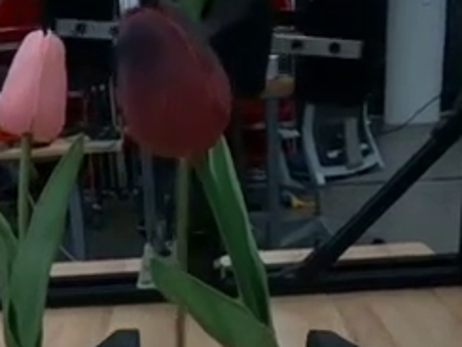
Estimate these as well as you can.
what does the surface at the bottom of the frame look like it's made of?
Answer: It looks like light-coloured wood.
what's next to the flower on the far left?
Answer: A dark red tulip is to the right of the pink one.
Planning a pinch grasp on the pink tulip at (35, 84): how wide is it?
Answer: 26 millimetres.
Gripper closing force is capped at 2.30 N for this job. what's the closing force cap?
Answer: 2.30 N
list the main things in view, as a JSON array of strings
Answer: ["pink tulip", "dark red tulip", "green leaves", "black diagonal bar", "wooden surface", "gripper tips"]
